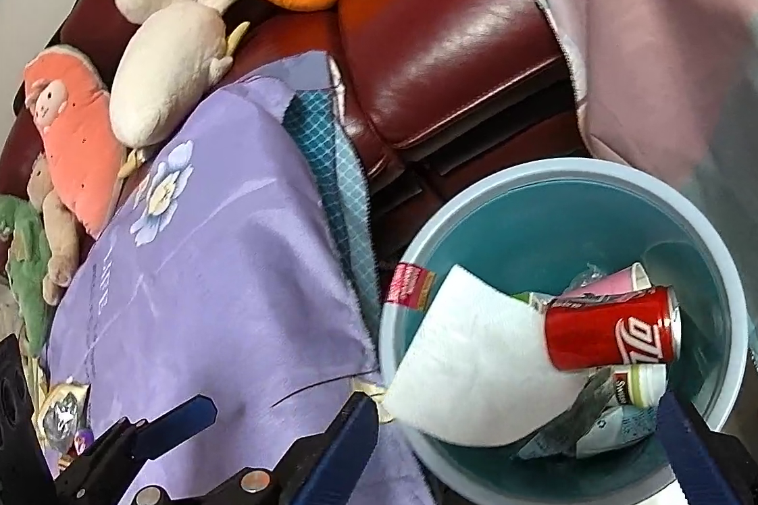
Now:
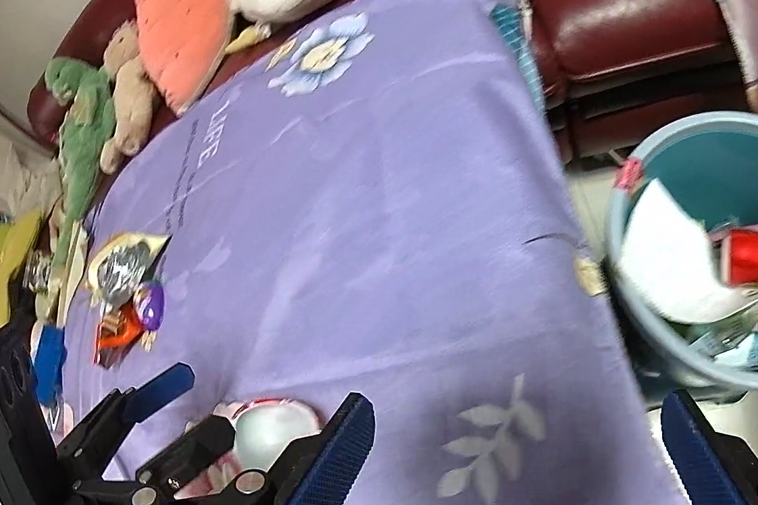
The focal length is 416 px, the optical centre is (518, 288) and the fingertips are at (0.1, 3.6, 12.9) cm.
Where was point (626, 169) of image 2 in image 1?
[399, 277]
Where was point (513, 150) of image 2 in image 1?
[265, 301]
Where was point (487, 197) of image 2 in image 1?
[244, 361]
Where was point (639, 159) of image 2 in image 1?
[412, 258]
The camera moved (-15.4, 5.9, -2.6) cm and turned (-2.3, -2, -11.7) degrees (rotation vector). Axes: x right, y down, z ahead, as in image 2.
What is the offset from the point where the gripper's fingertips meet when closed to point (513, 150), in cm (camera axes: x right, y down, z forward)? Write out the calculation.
In image 1: (265, 301)
Lens distortion: too large to triangulate
Estimated depth ≈ 27.4 cm
Right of the camera ≈ -0.3 cm
Down from the camera ≈ -9.4 cm
Offset = (right, down, depth) - fingertips = (-0.3, -9.4, 27.4) - (0.1, 3.6, 12.9) = (-0.4, -13.0, 14.5) cm
Between the fingers? no
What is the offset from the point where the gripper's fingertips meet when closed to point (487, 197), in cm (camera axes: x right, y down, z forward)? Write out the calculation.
In image 1: (244, 361)
Lens distortion: too large to triangulate
Estimated depth ≈ 25.9 cm
Right of the camera = (x - centre x) * depth / focal length = (487 - 518) * 25.9 / 416 = -1.9 cm
Down from the camera = (y - centre y) * depth / focal length = (197 - 288) * 25.9 / 416 = -5.7 cm
Offset = (right, down, depth) - fingertips = (-1.9, -5.7, 25.9) - (0.1, 3.6, 12.9) = (-2.0, -9.3, 13.0) cm
Between the fingers? no
